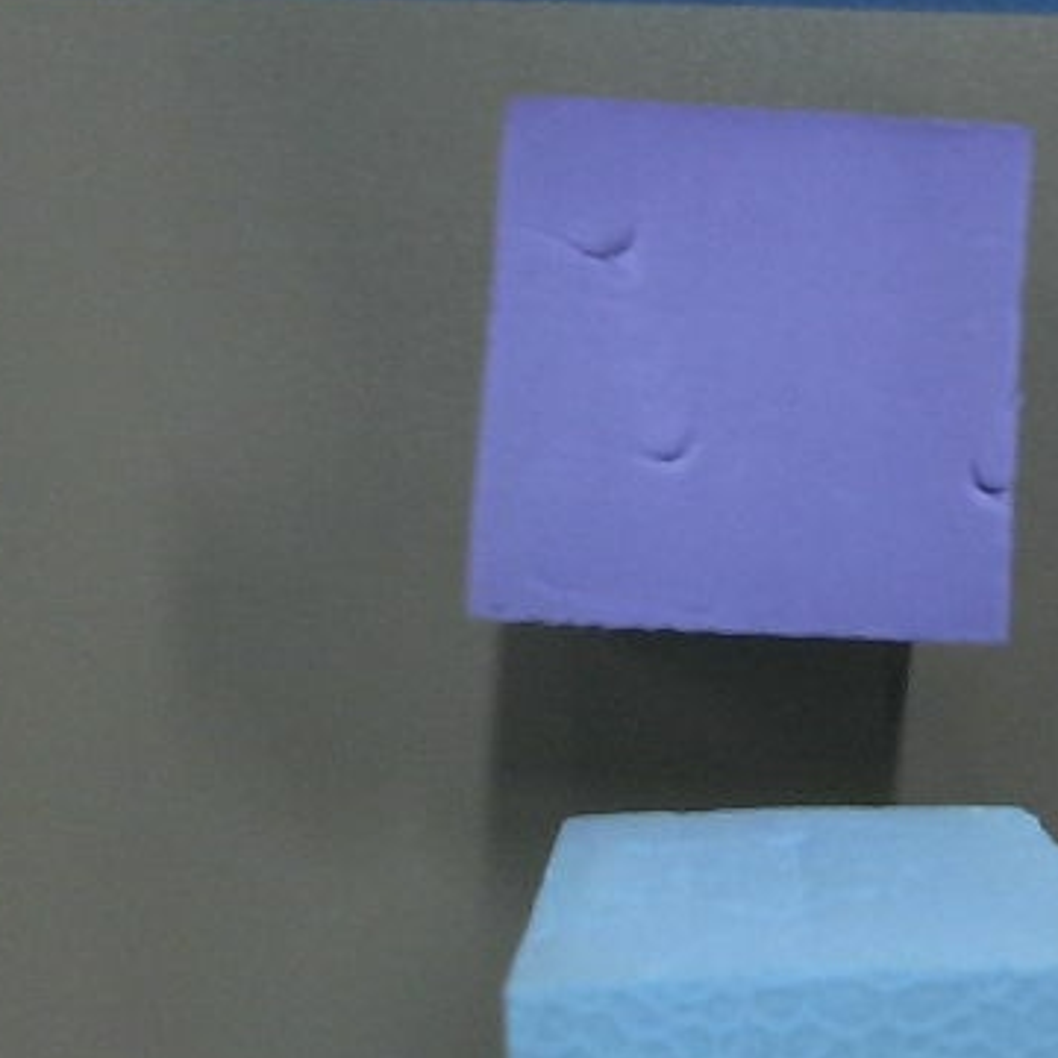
How wide is the purple block near (756, 365) where the fingers would close on it? Report lengths in centimeters. Leave out the unit.
6.0
What distance separates the blue block near (853, 1015) from the purple block near (756, 365)? Report lengths in centimeters. Leave out the unit.
7.0
